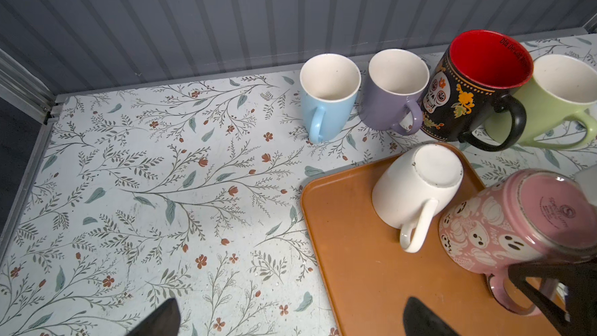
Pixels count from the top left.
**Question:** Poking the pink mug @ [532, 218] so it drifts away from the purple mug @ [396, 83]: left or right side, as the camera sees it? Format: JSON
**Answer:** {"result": "left"}

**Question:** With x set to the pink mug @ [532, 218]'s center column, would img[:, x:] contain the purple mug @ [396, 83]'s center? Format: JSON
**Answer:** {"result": "no"}

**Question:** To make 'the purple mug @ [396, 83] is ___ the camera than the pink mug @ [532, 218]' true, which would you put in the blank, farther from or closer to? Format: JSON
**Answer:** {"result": "farther from"}

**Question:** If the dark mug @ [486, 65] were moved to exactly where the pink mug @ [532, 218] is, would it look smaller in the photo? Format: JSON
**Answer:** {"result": "no"}

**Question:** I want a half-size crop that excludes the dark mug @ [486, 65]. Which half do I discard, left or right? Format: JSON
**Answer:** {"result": "right"}

